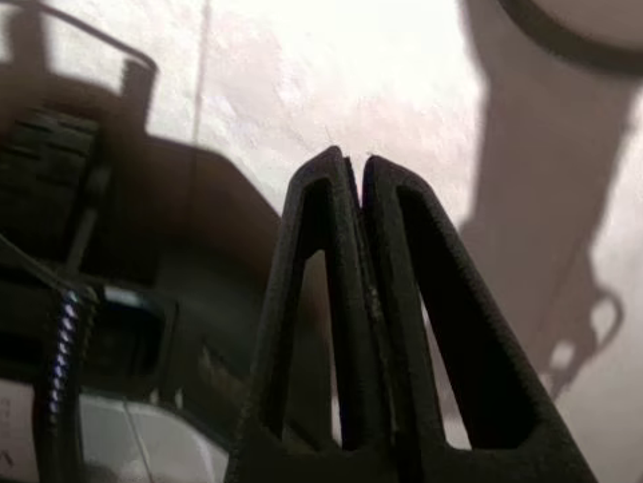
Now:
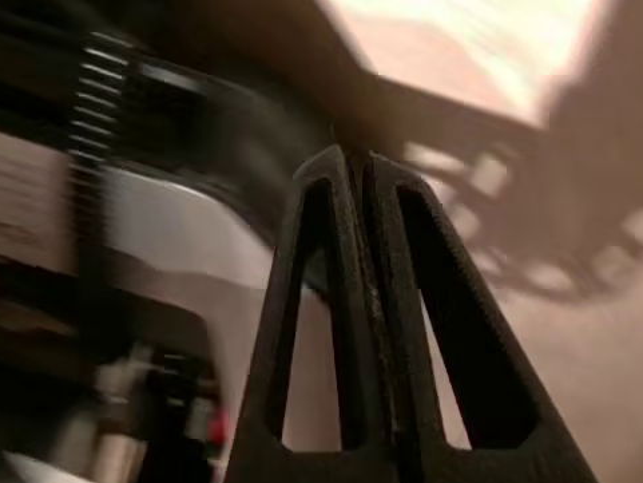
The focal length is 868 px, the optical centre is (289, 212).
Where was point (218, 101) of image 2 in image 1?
[172, 316]
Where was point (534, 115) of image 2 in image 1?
hidden
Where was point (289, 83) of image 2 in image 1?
[226, 255]
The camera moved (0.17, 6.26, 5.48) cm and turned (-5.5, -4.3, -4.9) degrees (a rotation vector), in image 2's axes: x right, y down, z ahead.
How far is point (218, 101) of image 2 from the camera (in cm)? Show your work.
Same point in image 1: (172, 316)
Lens distortion: small
Corrected for the turn = (172, 316) rotated by (5.5, 4.3, 4.9) degrees = (234, 224)
Disparity in y = 224 - 101 = 123 px
Pixels from centre = 224 - 212 = 12 px
Depth = (focal length * move down - pixels from centre * move ahead) / disparity = (868 * 6.26 - 12 * 5.48) / 123 = (5433.68 - 65.76) / 123 = 5367.92 / 123 = 43.6 cm
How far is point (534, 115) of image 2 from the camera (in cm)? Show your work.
Same point in image 1: hidden, so can't triangulate
Depth by eye ~ 64.3 cm
